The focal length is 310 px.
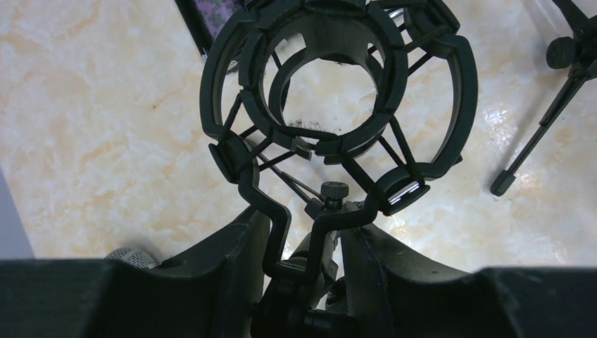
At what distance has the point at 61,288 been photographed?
0.03 metres

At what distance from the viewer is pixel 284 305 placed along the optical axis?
9.6 cm

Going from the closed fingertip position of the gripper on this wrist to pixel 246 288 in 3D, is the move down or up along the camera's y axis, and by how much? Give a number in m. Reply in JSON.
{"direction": "down", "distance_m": 0.017}

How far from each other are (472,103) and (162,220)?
0.33 meters

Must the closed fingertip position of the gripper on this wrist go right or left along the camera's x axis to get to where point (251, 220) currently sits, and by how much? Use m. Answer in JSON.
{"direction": "left", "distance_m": 0.019}

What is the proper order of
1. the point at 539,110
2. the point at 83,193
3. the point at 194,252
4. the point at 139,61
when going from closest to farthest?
the point at 194,252, the point at 539,110, the point at 139,61, the point at 83,193

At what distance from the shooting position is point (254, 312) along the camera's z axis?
9.8 cm

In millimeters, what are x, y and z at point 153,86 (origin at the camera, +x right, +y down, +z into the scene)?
(-163, -89, 329)

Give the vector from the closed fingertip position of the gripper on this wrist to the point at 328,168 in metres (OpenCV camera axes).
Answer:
(0.024, -0.020, 0.143)

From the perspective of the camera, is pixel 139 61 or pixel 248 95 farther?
pixel 139 61

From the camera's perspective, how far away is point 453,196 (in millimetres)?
269

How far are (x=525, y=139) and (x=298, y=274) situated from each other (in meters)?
0.25

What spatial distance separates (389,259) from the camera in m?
0.08

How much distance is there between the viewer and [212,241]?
3.71 inches

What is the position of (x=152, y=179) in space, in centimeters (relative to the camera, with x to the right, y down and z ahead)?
(-16.8, 1.1, 33.7)

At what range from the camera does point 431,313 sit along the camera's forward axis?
0.157ft

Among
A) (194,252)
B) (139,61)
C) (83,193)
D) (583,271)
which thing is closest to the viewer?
(583,271)

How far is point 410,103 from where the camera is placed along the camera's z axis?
0.27 m

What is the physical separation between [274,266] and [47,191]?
0.41 m

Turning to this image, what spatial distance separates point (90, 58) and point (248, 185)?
1.144 feet

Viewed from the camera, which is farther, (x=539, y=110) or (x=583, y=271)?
(x=539, y=110)

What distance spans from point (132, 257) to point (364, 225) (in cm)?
29.4

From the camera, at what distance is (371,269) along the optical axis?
77mm

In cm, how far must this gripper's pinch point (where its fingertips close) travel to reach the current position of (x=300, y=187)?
15.0

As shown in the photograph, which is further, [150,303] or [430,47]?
[430,47]

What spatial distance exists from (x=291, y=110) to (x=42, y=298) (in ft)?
0.90

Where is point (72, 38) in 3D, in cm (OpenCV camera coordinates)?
(-26.8, -15.2, 34.9)
